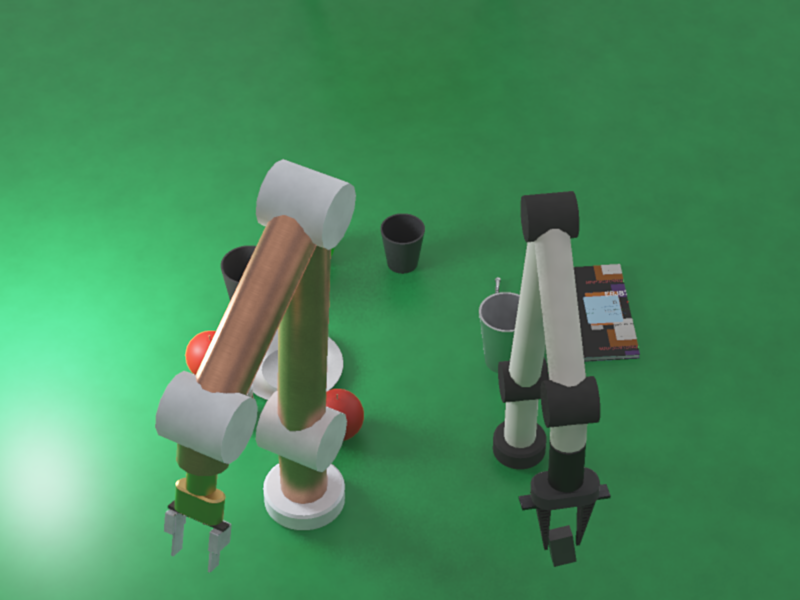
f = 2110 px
(1) Let me know the depth of the spot at pixel 193,350. [feet]
Solution: Around 11.0 ft
(2) Let me know the depth of the spot at pixel 515,228. [feet]
Solution: Around 12.0 ft
(3) Let me know the depth of the cup at 498,327. [feet]
Solution: Around 11.2 ft
(4) Let me know the depth of the spot at pixel 283,332. [feet]
Solution: Around 9.7 ft
(5) Let me know the depth of the block at 561,546. [feet]
Solution: Around 9.7 ft
(6) Let me know the depth of the spot at pixel 425,571. [feet]
Solution: Around 10.3 ft
(7) The spot at pixel 517,279 is how far from the camera in feet?
Solution: Around 11.7 ft
